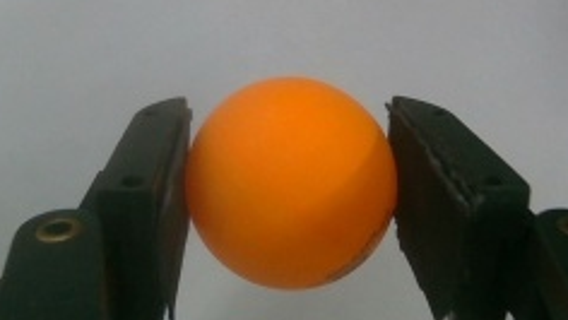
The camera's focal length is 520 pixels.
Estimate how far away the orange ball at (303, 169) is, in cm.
9.2
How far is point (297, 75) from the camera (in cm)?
25.5
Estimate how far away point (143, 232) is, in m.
0.074
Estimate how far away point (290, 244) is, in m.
0.086
